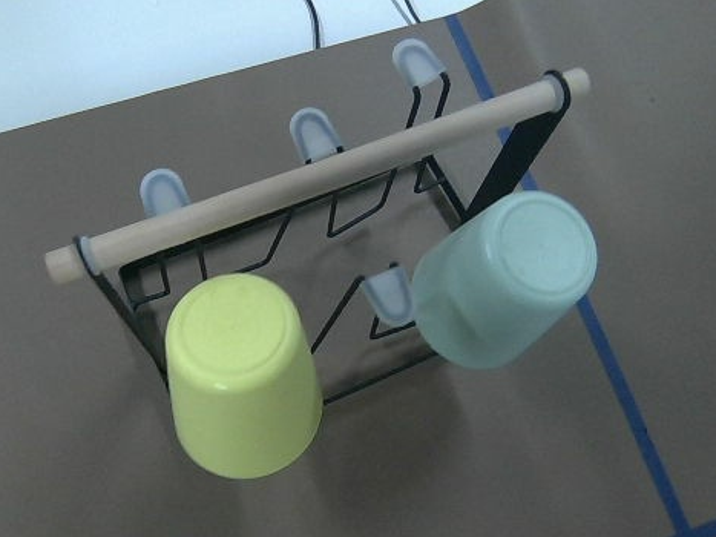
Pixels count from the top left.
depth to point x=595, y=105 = 54.7 centimetres
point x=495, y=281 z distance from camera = 32.6 centimetres
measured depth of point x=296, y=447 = 34.3 centimetres
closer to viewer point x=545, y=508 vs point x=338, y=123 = point x=545, y=508
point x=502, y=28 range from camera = 55.9 centimetres
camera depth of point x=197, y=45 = 65.1 centimetres
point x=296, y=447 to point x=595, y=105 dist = 35.7 centimetres
